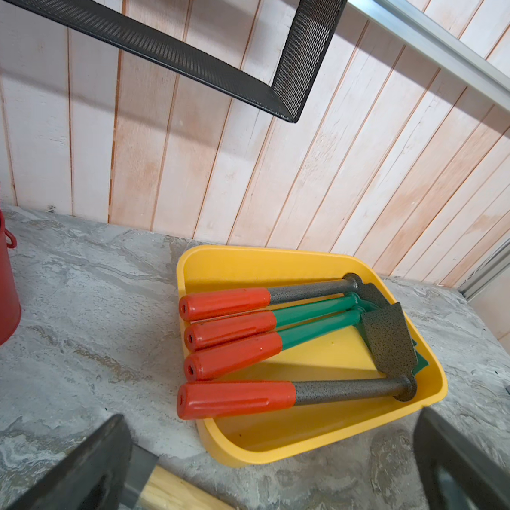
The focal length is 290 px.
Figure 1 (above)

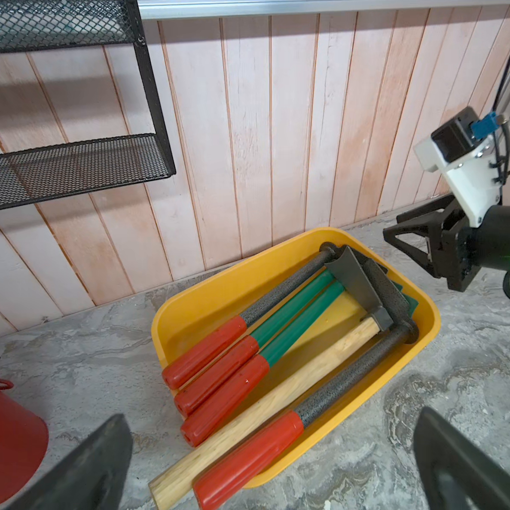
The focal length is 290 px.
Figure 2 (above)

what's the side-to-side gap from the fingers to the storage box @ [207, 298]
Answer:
9.6 centimeters left
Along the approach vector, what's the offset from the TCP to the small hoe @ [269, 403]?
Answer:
approximately 14.1 centimeters
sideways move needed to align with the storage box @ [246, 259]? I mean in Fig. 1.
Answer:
3.6 centimeters left
